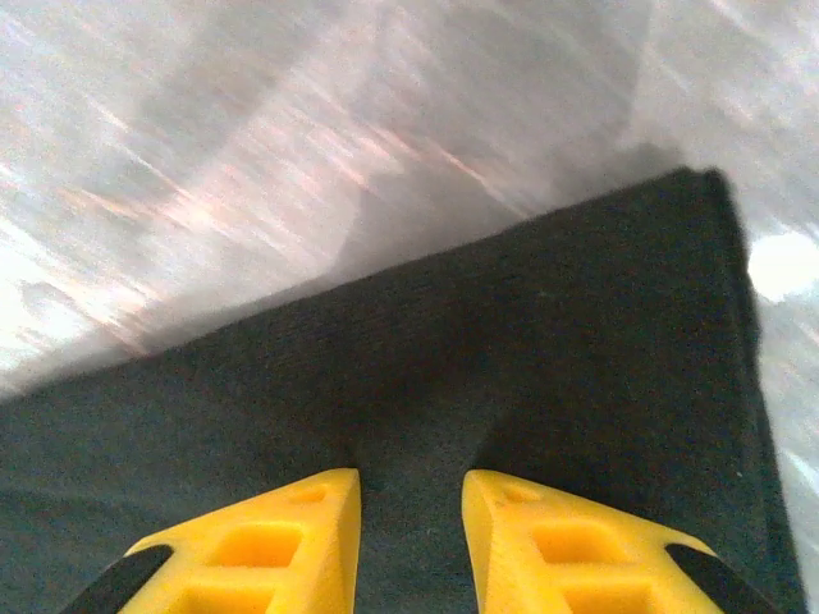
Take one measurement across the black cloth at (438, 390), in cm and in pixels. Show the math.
Actual size ≈ 12.9 cm
Opposite edges: (39, 390), (759, 390)
Apparent size = 759 − 39 = 720 px
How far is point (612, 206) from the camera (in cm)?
6.6
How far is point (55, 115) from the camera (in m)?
0.07
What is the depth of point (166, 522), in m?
0.10
